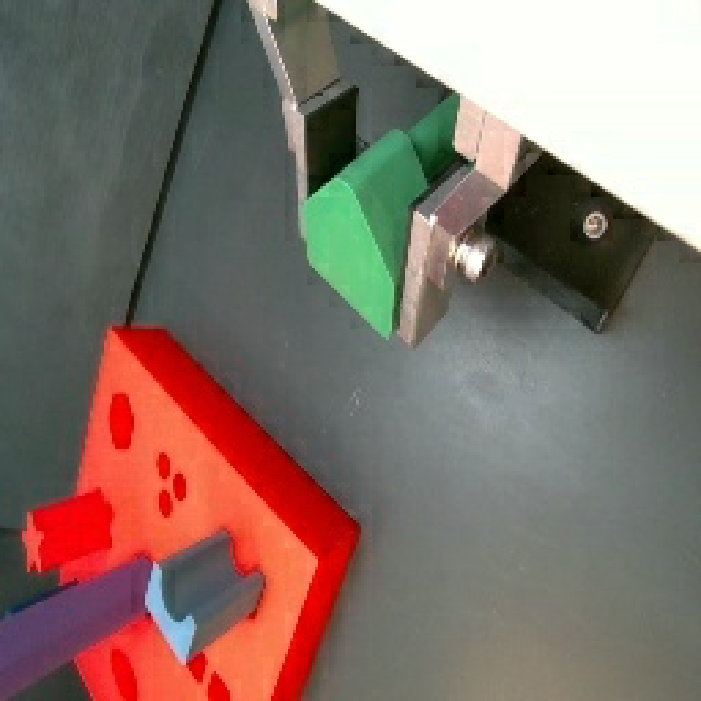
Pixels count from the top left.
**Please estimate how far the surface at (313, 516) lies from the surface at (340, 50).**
0.227 m.

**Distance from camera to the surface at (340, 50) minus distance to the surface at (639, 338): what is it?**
0.083 m.

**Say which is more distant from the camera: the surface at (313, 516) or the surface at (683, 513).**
The surface at (313, 516).

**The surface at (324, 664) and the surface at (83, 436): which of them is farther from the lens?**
The surface at (83, 436).

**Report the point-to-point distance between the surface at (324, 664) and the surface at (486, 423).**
0.172 m.

